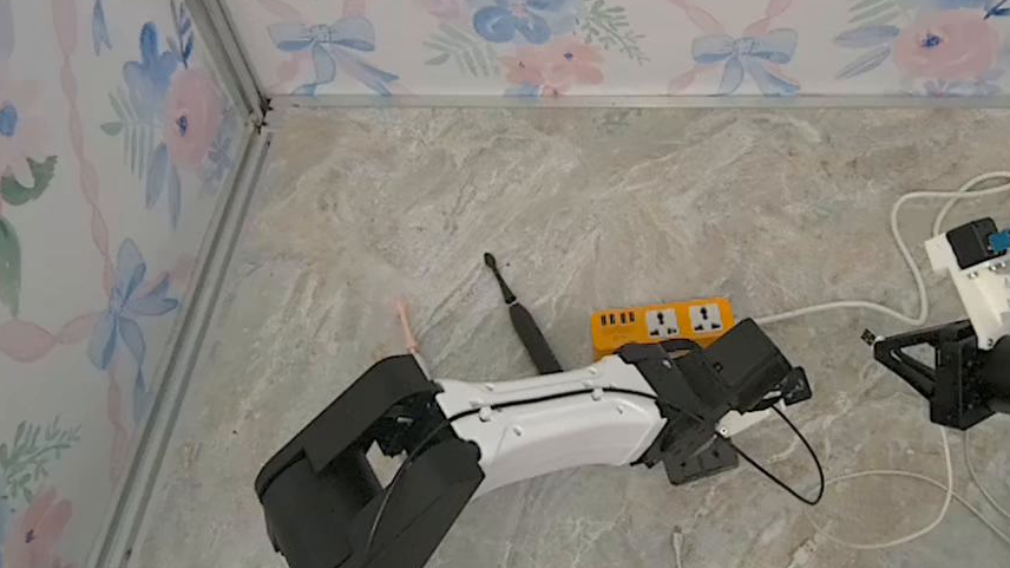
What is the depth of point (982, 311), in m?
0.65
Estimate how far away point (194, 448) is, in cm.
91.6
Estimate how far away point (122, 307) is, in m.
0.95
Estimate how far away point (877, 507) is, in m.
0.88
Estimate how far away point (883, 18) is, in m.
1.17
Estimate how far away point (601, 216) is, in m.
1.11
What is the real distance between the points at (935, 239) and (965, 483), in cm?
36.1
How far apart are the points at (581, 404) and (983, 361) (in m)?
0.30
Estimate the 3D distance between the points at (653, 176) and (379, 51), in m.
0.41
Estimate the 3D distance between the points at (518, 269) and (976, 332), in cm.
56.6
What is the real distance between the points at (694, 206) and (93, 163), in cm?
67.2
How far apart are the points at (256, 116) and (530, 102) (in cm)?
38.9
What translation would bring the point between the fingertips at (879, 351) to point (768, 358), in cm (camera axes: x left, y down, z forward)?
9.8, 0.0, -3.3
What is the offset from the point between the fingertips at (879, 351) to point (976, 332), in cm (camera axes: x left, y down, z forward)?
-4.4, -3.0, -9.1
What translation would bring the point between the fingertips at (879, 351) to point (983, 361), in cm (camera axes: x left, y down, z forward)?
-4.9, -0.9, -9.4
